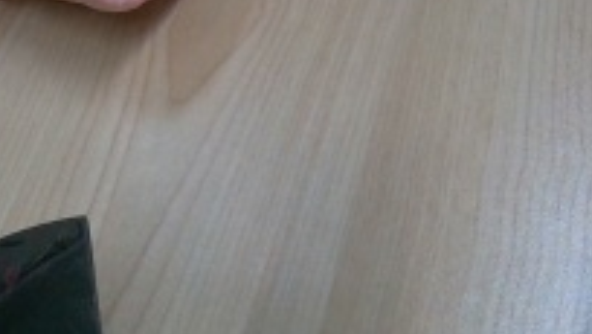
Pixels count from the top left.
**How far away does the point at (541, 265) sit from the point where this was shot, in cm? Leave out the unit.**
12.0

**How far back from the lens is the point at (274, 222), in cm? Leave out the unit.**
13.4

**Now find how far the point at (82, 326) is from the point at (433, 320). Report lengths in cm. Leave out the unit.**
6.4

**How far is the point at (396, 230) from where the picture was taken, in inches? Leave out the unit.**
5.1

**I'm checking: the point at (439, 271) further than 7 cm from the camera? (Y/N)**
Y

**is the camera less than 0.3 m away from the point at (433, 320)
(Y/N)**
Y

